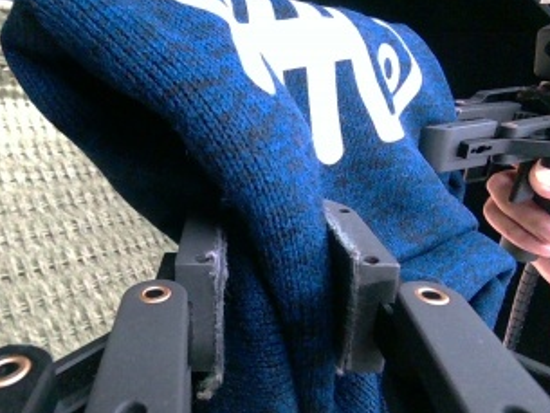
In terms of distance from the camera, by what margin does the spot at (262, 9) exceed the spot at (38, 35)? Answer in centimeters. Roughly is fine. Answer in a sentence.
The gap is 5 centimetres.
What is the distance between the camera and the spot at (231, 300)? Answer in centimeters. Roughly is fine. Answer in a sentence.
It's 9 centimetres away.
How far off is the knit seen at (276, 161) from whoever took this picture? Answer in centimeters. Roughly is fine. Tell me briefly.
Roughly 8 centimetres.
